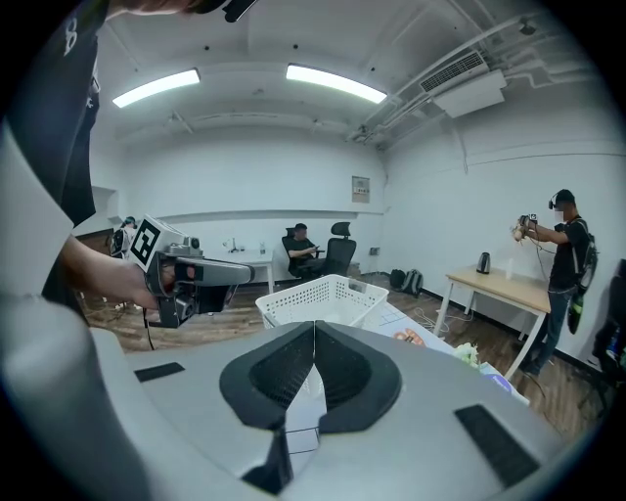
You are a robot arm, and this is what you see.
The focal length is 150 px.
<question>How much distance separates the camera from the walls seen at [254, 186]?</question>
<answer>242 cm.</answer>
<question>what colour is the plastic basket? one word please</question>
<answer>white</answer>
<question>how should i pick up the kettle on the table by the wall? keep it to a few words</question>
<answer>by its handle, keeping it upright</answer>
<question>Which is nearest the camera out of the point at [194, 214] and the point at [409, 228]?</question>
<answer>The point at [194, 214].</answer>
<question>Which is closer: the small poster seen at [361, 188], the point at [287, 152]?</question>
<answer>The point at [287, 152].</answer>
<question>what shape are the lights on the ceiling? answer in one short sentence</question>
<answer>they're long, thin rectangles.</answer>
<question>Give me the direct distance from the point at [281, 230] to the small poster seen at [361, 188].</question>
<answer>191 cm.</answer>
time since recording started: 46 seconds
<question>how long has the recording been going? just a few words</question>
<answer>46 seconds</answer>
